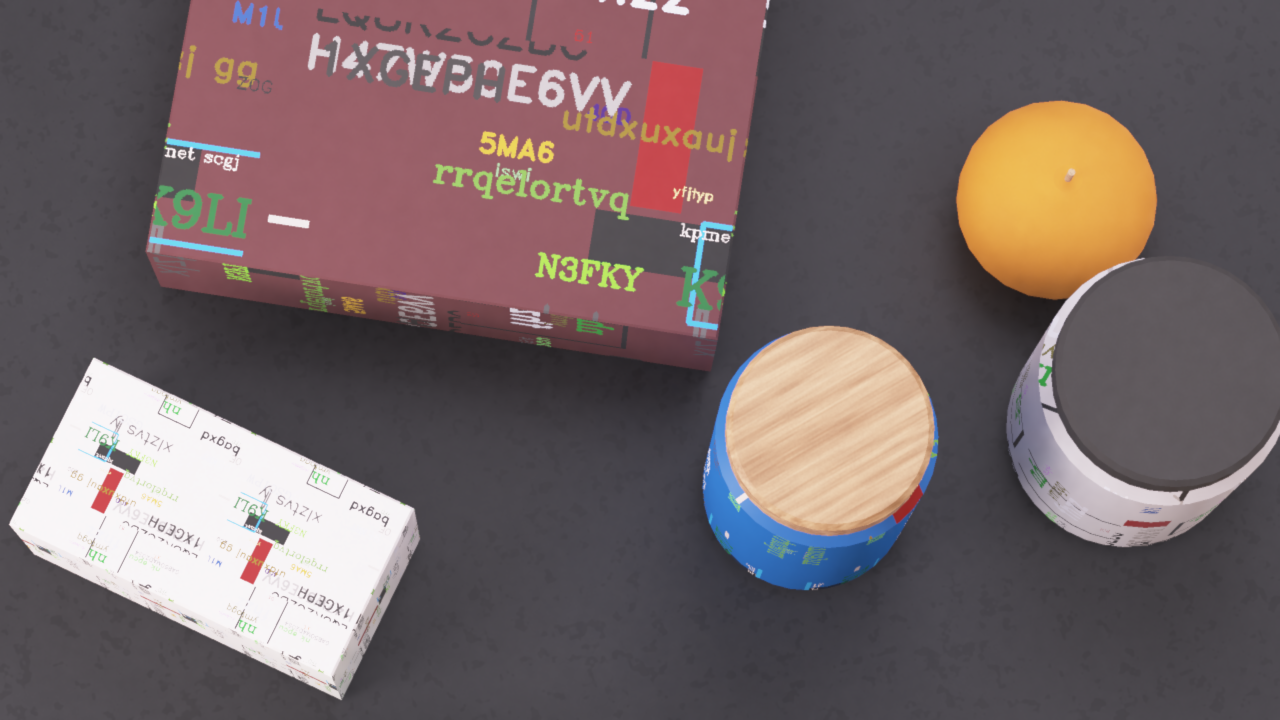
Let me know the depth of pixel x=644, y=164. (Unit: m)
1.45m
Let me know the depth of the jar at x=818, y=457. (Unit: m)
1.36m
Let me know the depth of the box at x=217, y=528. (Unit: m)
1.41m
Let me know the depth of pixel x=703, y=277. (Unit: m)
1.44m
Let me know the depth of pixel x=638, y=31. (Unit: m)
1.46m
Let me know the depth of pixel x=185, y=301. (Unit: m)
1.50m
